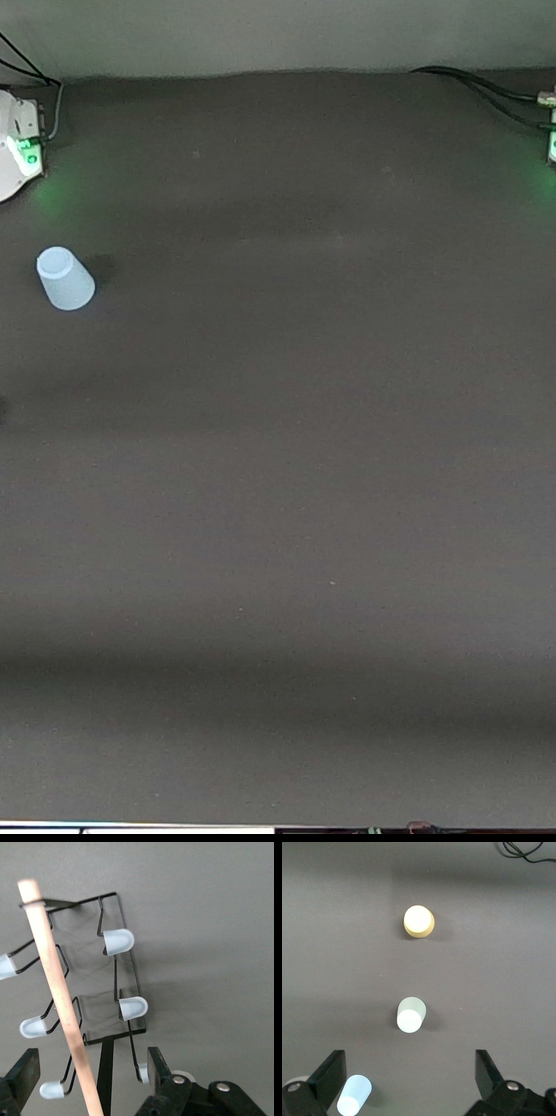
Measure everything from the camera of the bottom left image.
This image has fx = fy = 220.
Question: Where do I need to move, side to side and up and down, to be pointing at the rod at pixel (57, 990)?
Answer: left 3.0 cm; up 5.4 cm

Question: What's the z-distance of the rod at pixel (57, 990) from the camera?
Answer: approx. 17.7 cm

